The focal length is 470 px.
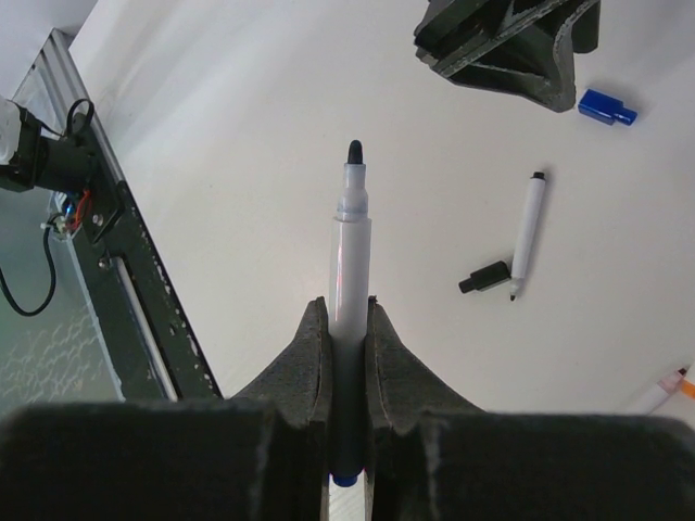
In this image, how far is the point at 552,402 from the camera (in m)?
0.287

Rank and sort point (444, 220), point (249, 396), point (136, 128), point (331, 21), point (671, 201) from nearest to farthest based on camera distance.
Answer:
point (249, 396)
point (671, 201)
point (444, 220)
point (331, 21)
point (136, 128)

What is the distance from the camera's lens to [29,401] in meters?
0.621

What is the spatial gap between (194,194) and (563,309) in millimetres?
380

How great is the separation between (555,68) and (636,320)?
15.1 centimetres

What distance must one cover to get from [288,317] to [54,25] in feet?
2.215

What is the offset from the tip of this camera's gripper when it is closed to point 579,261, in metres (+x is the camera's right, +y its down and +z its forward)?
(0.144, -0.017, 0.141)

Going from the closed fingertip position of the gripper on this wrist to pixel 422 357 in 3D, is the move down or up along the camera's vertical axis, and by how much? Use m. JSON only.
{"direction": "down", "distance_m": 0.053}

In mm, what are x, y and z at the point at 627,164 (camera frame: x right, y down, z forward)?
(172, -59, 283)

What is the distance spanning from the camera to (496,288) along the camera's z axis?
1.035ft

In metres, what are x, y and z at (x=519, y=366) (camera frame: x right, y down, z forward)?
(0.112, 0.069, 0.301)

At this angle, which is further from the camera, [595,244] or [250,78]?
[250,78]

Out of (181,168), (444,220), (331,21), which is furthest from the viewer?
(181,168)

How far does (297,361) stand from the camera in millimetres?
97

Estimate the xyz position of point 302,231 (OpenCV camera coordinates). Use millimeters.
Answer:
(-40, -25, 415)

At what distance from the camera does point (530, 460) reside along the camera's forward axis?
0.032 meters

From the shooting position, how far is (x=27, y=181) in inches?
21.22

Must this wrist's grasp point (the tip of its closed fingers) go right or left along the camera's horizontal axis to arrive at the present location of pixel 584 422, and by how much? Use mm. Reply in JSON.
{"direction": "right", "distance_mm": 16}

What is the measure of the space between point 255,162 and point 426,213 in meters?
0.193

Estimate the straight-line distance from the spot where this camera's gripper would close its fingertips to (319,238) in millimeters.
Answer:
258

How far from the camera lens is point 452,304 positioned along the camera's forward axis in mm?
331

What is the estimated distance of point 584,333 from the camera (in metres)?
0.283

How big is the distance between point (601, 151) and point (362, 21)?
0.239 metres

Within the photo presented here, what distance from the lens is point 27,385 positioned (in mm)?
629

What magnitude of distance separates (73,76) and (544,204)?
700 mm

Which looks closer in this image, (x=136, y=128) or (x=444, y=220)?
(x=444, y=220)

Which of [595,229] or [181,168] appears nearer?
[595,229]
